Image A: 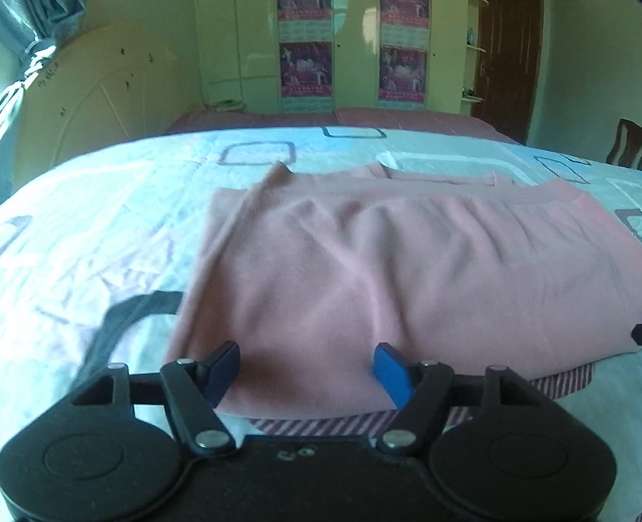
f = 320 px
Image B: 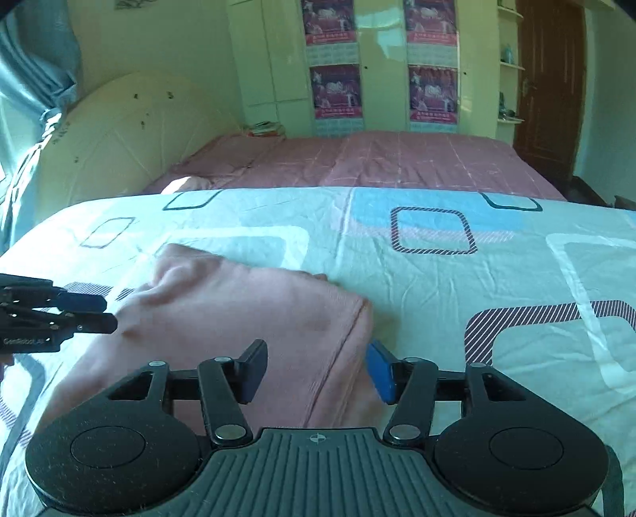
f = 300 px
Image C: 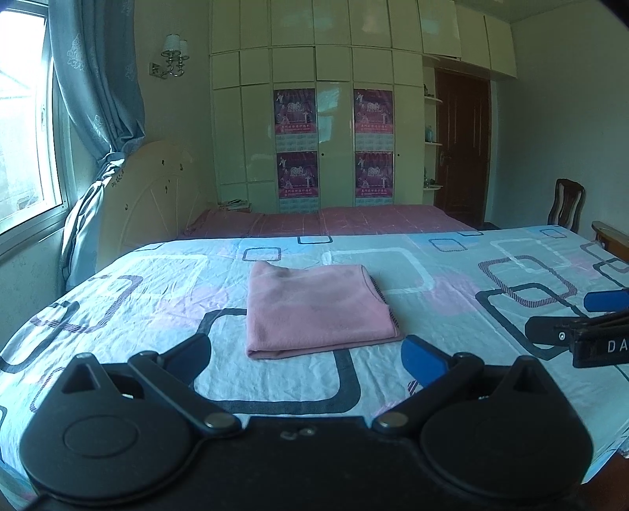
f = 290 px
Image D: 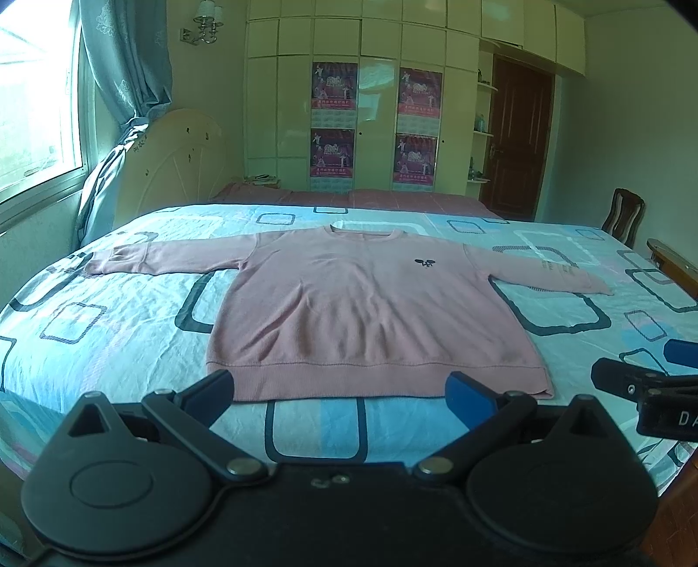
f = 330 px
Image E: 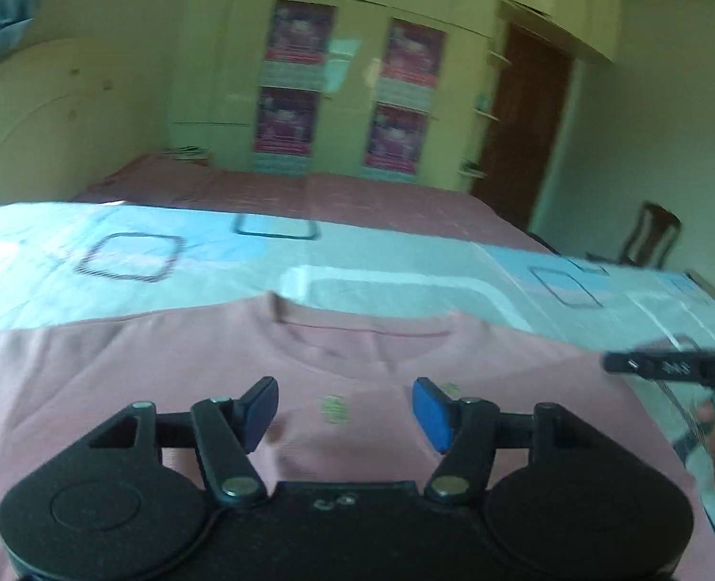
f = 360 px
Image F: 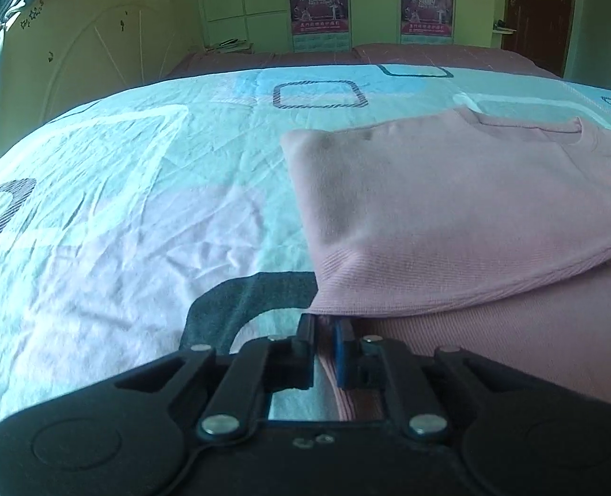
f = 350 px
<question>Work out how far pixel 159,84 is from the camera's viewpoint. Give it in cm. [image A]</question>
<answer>roughly 130.3 cm</answer>
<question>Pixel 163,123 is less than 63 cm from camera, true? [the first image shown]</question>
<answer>no</answer>
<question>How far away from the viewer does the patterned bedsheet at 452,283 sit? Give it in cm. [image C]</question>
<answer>roughly 62.3 cm</answer>
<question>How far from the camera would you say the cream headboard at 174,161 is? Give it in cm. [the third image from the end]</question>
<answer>roughly 139.9 cm</answer>
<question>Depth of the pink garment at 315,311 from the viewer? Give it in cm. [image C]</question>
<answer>roughly 48.7 cm</answer>
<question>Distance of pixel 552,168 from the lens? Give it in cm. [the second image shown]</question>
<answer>roughly 220.0 cm</answer>
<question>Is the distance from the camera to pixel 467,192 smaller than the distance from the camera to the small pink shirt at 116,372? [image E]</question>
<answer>no</answer>
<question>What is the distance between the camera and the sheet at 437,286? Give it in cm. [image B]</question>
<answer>roughly 28.0 cm</answer>
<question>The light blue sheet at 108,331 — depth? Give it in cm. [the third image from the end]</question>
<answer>roughly 40.2 cm</answer>
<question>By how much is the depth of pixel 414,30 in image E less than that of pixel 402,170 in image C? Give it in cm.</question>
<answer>86.4 cm</answer>
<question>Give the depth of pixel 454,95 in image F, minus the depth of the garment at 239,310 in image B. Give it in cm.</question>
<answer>13.7 cm</answer>
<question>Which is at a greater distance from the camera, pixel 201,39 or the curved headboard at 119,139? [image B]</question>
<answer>pixel 201,39</answer>
